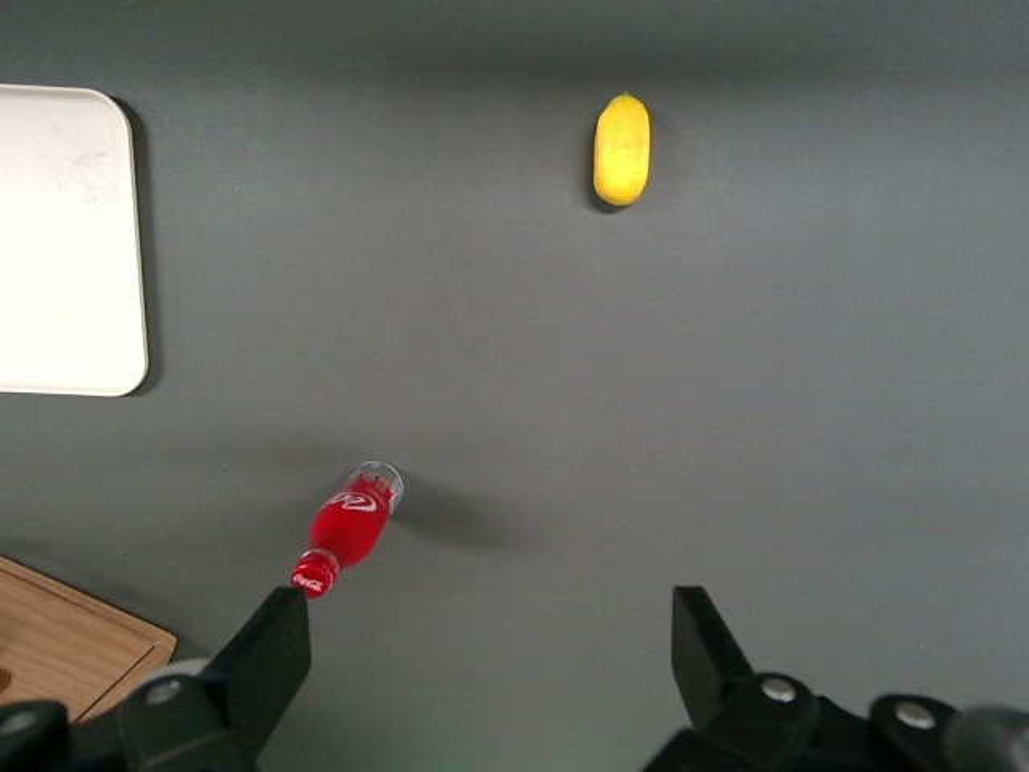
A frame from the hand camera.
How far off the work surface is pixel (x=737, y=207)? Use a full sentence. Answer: Relative to the work surface, the height of pixel (x=737, y=207) is 0.0cm.
